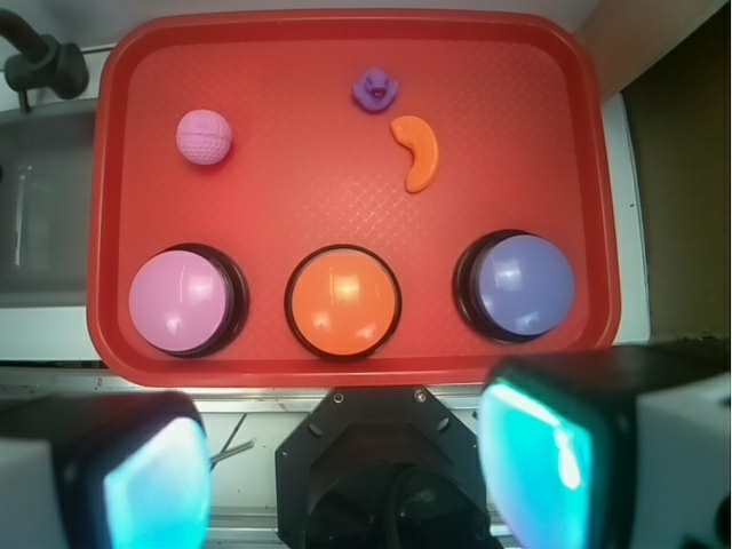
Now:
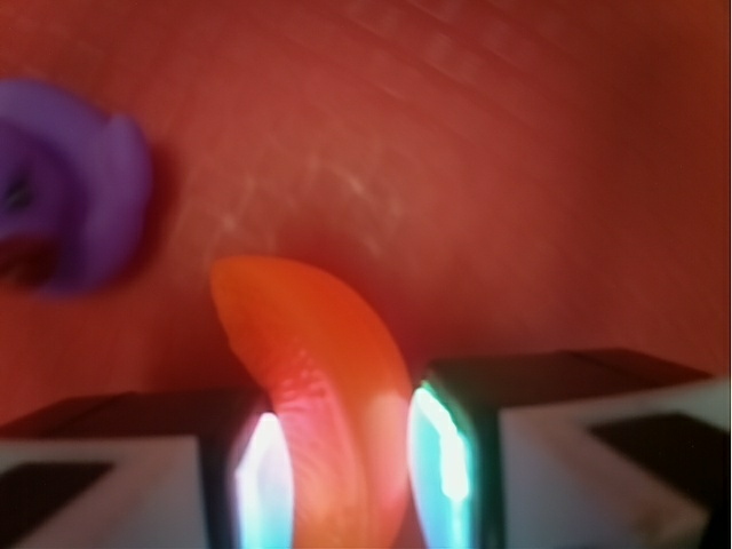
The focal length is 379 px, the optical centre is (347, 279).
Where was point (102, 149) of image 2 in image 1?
[392, 84]
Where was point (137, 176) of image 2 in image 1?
[395, 92]
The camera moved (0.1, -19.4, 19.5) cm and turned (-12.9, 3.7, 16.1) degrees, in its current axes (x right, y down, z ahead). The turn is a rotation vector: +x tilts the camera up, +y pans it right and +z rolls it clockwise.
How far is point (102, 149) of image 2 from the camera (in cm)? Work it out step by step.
Match in image 1: (392, 84)
Lens distortion: too large to triangulate
Estimated depth ≈ 5.3 cm
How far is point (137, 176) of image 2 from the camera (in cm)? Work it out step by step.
Match in image 1: (395, 92)
Lens distortion: small
Corrected for the turn = (395, 92) rotated by (12.9, -3.7, -16.1) degrees = (301, -32)
Shift in y = -32 - 176 = -208 px
Pixels from centre = -32 - 279 = -311 px
Depth = (focal length * move down - pixels from centre * move ahead) / shift = (379 * (-19.4) - (-311) * 19.5) / (-208) = (-7352.6 - (-6064.5)) / (-208) = -1288.1 / (-208) = 6.2 cm
